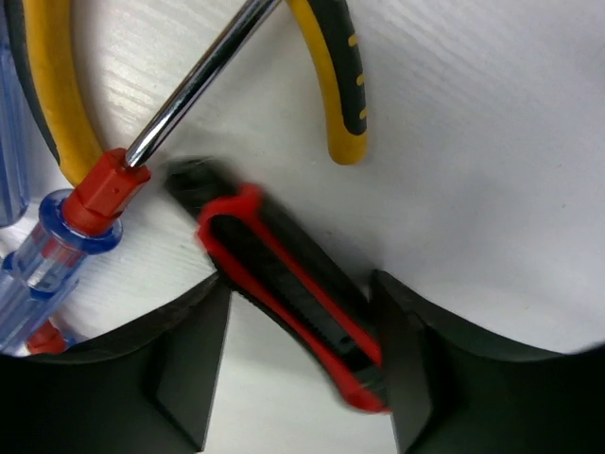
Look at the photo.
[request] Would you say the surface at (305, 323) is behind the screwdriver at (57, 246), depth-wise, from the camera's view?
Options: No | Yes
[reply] Yes
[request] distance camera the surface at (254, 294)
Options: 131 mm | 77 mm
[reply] 131 mm
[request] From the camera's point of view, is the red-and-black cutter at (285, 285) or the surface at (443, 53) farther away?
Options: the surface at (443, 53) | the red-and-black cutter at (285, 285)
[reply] the red-and-black cutter at (285, 285)
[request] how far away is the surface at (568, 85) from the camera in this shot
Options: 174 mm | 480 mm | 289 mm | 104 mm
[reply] 104 mm
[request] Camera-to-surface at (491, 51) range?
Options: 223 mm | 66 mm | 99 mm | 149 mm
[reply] 99 mm
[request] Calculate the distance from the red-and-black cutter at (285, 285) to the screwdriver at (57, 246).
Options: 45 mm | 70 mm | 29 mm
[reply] 70 mm
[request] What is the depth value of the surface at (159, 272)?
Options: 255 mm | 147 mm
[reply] 147 mm
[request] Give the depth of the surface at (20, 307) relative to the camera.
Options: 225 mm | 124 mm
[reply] 124 mm
